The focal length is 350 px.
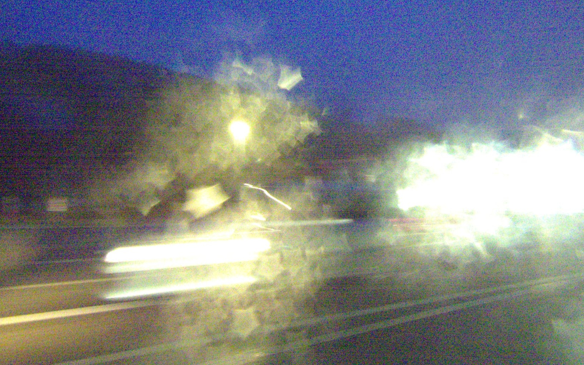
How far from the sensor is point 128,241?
306 inches

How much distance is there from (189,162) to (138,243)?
30621 mm

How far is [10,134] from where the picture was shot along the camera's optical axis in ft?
223

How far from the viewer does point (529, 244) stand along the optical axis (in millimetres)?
8168

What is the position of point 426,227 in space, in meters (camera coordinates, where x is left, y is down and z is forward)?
(-2.12, 0.68, 5.41)

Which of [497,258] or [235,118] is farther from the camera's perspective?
[235,118]

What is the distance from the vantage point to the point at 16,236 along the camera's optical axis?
27.1 feet

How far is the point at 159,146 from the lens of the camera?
1474 inches

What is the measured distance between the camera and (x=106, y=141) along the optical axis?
49.0 m

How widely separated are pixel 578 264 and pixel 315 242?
17.5ft

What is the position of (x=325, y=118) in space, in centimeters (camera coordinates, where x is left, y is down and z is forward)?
(-425, -792, 4464)

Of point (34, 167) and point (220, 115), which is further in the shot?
point (34, 167)

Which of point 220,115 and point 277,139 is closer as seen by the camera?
point 220,115

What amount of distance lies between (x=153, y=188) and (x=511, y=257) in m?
35.6

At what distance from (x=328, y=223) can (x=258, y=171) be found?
46911 mm

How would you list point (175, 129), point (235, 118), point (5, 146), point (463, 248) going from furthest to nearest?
point (5, 146) > point (235, 118) > point (175, 129) > point (463, 248)

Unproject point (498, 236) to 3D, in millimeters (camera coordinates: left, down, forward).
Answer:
(-5647, 1423, 9318)

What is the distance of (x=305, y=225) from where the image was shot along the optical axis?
4561 mm

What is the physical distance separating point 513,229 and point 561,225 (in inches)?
120

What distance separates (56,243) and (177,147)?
3050 cm

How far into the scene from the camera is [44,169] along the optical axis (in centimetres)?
7304

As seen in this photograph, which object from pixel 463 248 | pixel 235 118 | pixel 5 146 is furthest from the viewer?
pixel 5 146

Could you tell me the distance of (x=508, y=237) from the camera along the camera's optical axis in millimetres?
9274
